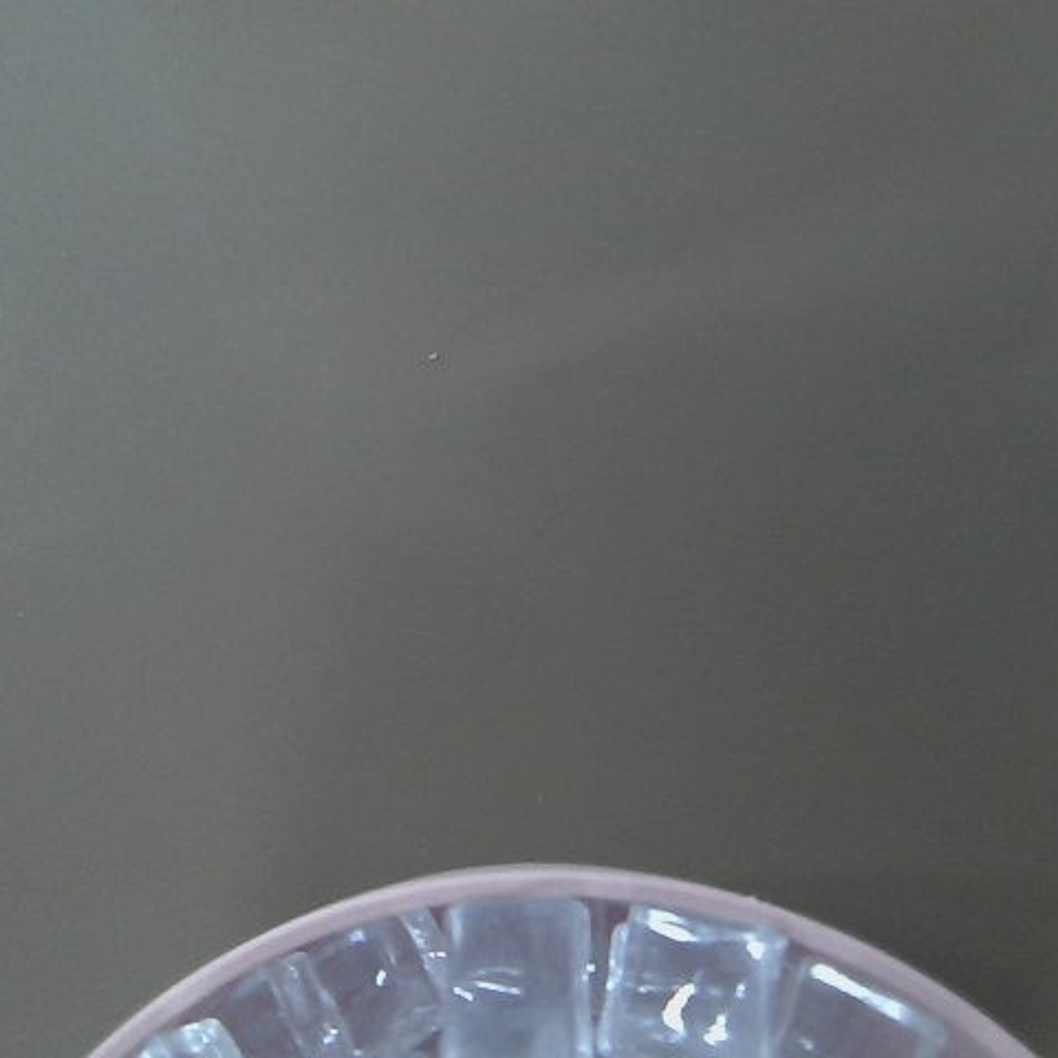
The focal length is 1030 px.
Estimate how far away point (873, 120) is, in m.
0.251
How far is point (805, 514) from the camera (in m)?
0.244
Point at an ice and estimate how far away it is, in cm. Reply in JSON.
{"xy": [516, 1023], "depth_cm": 19.2}
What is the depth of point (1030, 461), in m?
0.242
